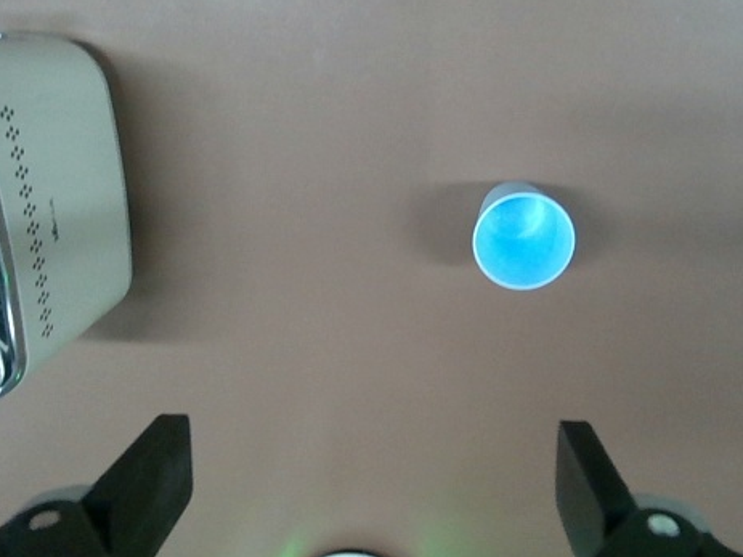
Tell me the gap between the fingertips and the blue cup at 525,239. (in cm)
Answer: 40.0 centimeters
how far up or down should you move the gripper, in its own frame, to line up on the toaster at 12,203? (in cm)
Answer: up by 5.1 centimeters
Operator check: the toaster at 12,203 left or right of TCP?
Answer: left
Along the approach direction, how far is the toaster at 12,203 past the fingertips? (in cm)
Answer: 25.1 centimeters
